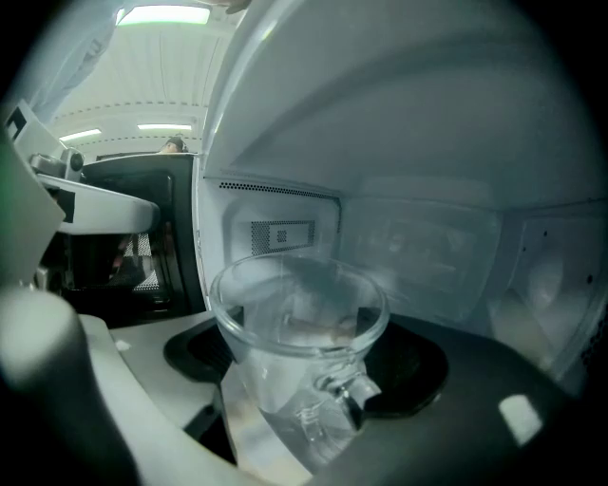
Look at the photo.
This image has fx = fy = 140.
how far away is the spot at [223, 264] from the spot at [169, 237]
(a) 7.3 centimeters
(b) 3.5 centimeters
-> a
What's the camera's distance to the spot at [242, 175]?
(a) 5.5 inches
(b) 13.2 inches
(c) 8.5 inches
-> a
